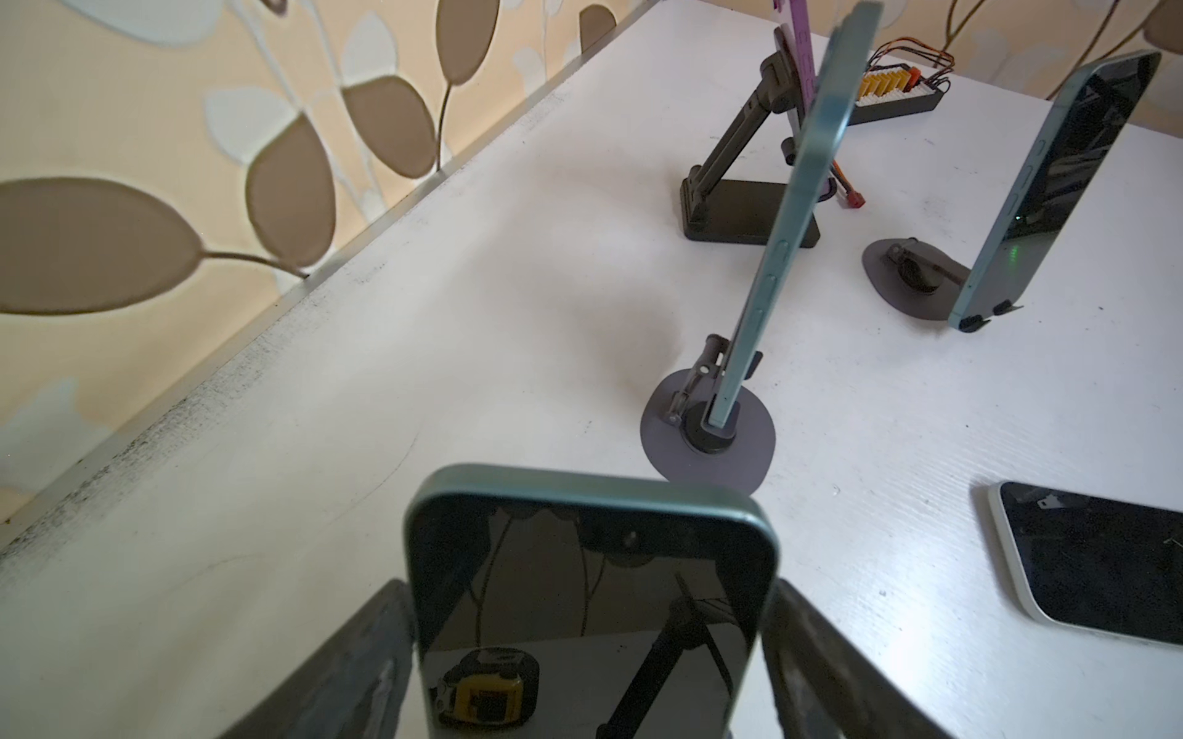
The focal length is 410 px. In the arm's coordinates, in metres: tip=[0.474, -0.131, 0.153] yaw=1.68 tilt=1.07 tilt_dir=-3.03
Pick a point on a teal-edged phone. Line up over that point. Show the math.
Teal-edged phone: at (1082, 96)
Going straight down, the gripper lands at: (587, 606)
Gap right in the picture ≈ 0.251 m
Gap up in the picture ≈ 0.210 m
Picture right, in the arm's axes = (cos(yaw), sin(yaw)) = (cos(1.68), sin(1.68)) = (-0.109, 0.994)
Picture up, in the arm's axes = (-sin(yaw), cos(yaw)) = (-0.994, -0.109)
Move = gap right × picture right + gap up × picture up = 0.251 × (-0.109, 0.994) + 0.210 × (-0.994, -0.109) = (-0.236, 0.227) m
Goal = tip + move = (0.474, -0.131) + (-0.236, 0.227) = (0.238, 0.096) m
Length of the move = √((-0.236)² + 0.227²) = 0.327 m
Lined up to begin with (within 0.02 m)? 0.327 ≥ 0.02, so no
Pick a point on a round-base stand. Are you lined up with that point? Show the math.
Round-base stand: at (737, 468)
Going straight down, the gripper lands at: (587, 606)
Gap right in the picture ≈ 0.092 m
Gap up in the picture ≈ 0.085 m
Picture right, in the arm's axes = (cos(yaw), sin(yaw)) = (cos(1.68), sin(1.68)) = (-0.109, 0.994)
Picture up, in the arm's axes = (-sin(yaw), cos(yaw)) = (-0.994, -0.109)
Move = gap right × picture right + gap up × picture up = 0.092 × (-0.109, 0.994) + 0.085 × (-0.994, -0.109) = (-0.095, 0.082) m
Goal = tip + move = (0.474, -0.131) + (-0.095, 0.082) = (0.379, -0.049) m
Length of the move = √((-0.095)² + 0.082²) = 0.125 m
Lined up (within 0.02 m)? 0.125 ≥ 0.02, so no
